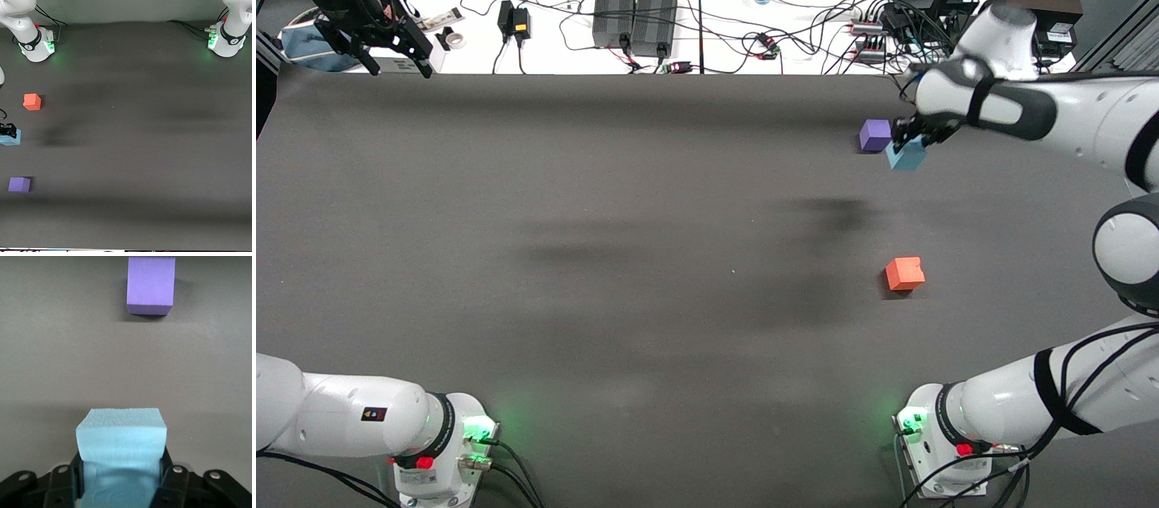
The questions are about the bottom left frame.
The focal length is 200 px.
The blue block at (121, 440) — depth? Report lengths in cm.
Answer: 12.6 centimeters.
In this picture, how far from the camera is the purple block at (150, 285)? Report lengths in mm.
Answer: 274 millimeters.
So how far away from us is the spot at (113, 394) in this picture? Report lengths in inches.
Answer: 13.7 inches.
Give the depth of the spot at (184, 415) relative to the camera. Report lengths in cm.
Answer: 34.2 centimeters.
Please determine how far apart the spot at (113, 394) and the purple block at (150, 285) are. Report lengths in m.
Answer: 0.178 meters.
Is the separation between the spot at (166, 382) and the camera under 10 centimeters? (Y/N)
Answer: N.
